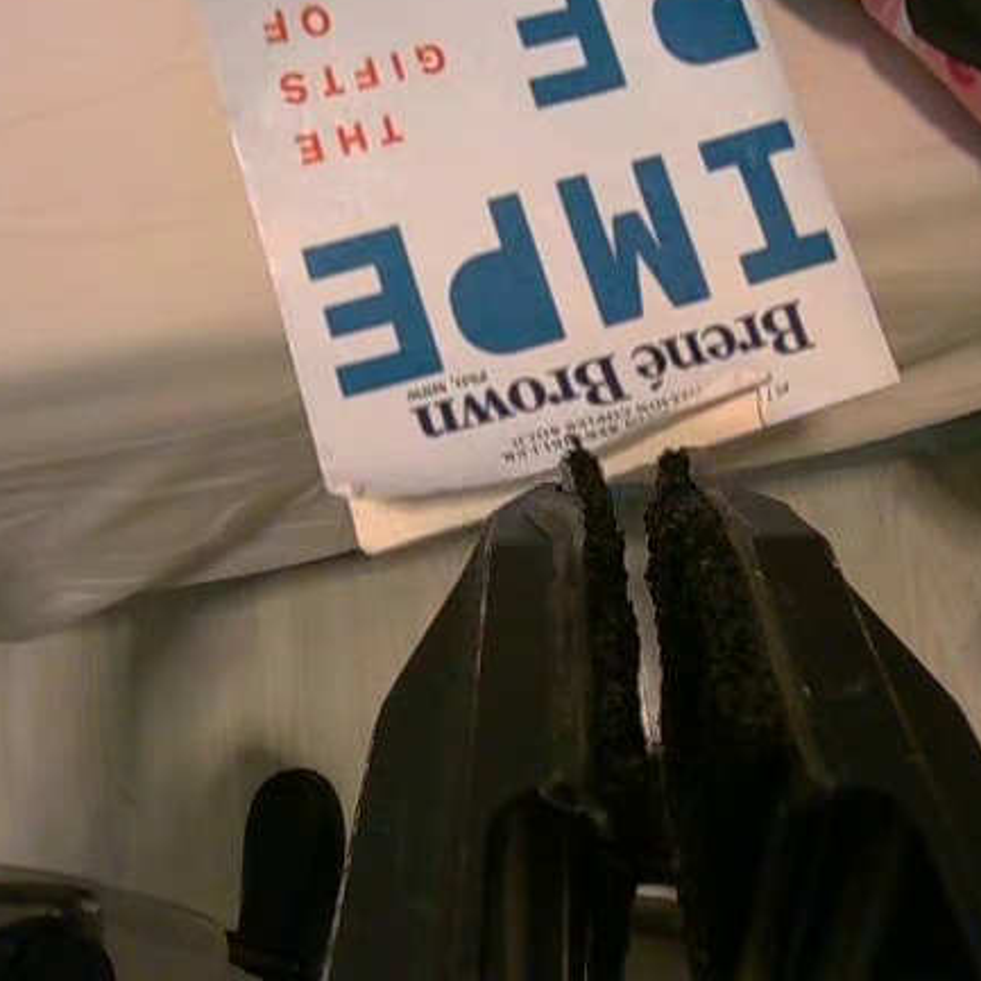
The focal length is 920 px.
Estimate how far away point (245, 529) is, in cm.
39.6
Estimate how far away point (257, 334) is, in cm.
26.2
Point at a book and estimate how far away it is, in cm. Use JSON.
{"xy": [515, 166], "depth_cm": 24.0}
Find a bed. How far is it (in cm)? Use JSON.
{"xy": [16, 234], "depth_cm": 26.7}
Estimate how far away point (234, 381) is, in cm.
27.7
